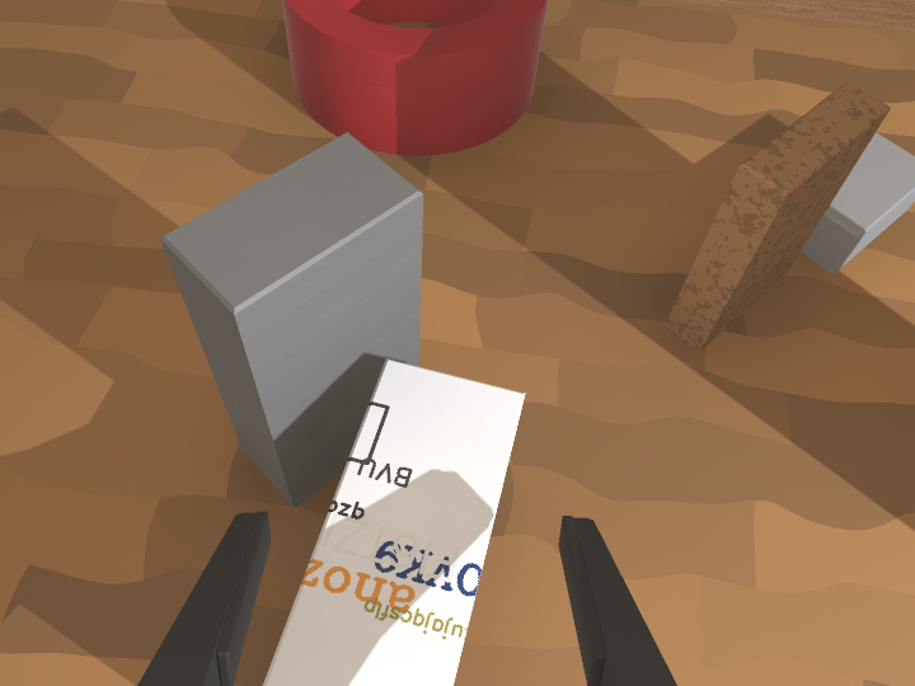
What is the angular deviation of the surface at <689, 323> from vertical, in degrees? 0
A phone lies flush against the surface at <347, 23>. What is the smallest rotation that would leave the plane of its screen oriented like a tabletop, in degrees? 0
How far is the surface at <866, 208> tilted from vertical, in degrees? 90
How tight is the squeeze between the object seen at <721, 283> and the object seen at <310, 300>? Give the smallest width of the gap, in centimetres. 9
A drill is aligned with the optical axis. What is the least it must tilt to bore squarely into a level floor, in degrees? 34
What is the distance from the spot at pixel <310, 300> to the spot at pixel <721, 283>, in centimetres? 14
